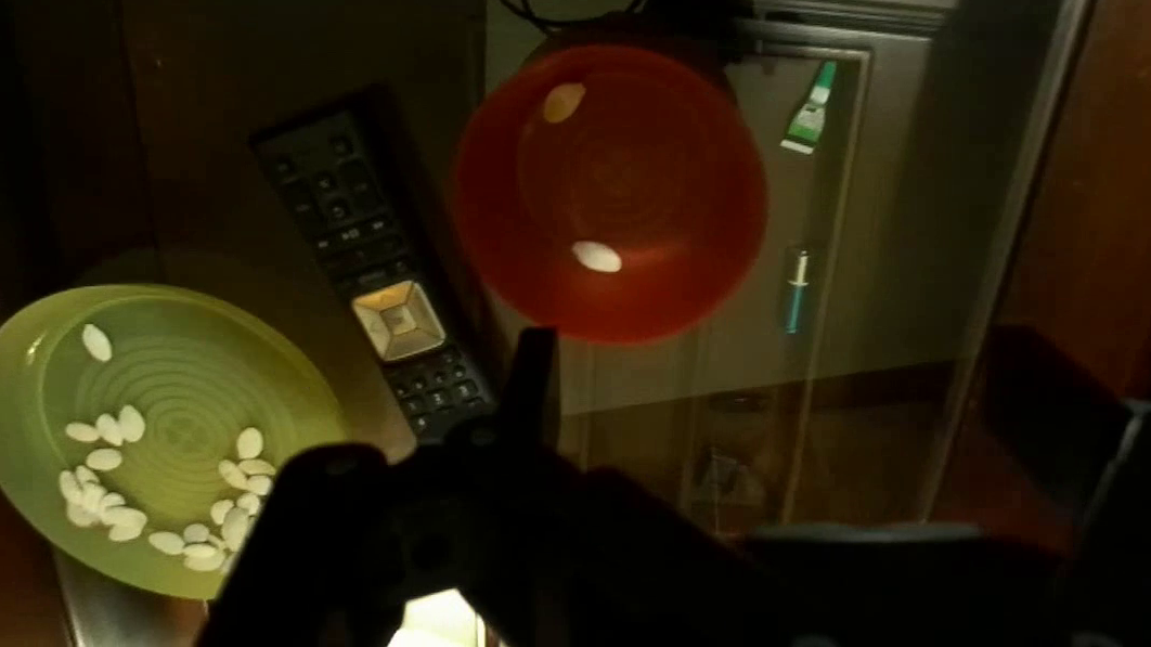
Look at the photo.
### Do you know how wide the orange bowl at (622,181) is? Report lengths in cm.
about 12.0 cm

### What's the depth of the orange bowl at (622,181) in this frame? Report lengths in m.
about 0.338 m

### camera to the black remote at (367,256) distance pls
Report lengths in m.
about 0.336 m

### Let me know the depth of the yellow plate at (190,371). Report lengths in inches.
about 15.4 in

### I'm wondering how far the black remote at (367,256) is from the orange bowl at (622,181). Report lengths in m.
about 0.112 m

